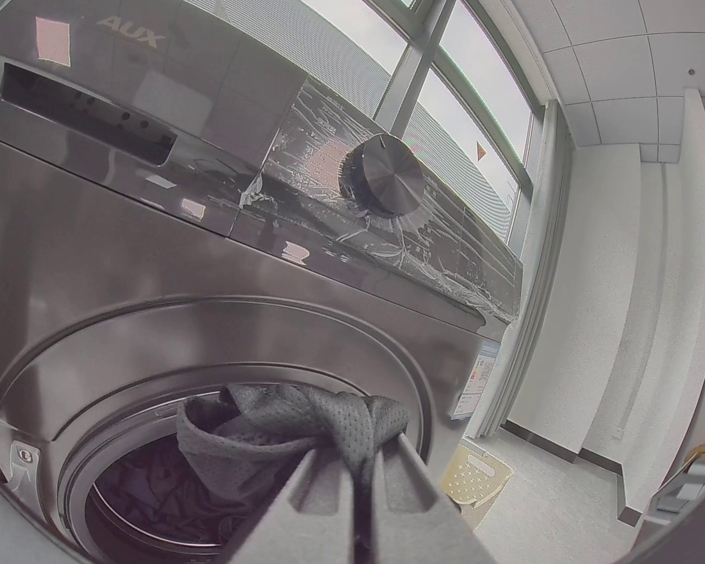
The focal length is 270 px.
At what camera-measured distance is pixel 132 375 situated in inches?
5.05

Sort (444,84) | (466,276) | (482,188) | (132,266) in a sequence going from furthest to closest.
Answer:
1. (482,188)
2. (444,84)
3. (466,276)
4. (132,266)

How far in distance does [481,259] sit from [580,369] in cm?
230.8

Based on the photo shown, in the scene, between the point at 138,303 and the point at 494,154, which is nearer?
the point at 138,303

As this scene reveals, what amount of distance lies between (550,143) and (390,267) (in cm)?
249.3

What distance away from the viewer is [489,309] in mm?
291

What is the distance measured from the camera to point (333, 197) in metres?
0.159

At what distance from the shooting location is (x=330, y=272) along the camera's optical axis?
0.176m

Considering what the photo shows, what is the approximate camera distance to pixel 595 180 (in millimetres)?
1863

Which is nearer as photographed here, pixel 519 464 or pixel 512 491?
pixel 512 491

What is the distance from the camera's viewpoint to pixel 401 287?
0.212 metres

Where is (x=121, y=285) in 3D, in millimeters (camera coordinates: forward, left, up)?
(113, 120, -3)

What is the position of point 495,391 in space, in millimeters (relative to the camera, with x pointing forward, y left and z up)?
(1629, -973, -761)

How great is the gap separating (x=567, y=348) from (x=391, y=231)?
244.5 centimetres

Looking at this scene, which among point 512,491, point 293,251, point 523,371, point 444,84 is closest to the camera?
point 293,251

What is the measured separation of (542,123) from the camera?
1.849 metres

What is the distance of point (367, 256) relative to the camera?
0.613 ft

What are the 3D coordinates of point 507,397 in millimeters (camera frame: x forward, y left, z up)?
(1810, -1201, -914)

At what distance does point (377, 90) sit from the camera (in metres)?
1.061

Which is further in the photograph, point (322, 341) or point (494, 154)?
point (494, 154)

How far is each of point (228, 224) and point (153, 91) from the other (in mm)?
81

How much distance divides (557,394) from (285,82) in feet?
8.468

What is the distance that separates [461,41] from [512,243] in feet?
4.891
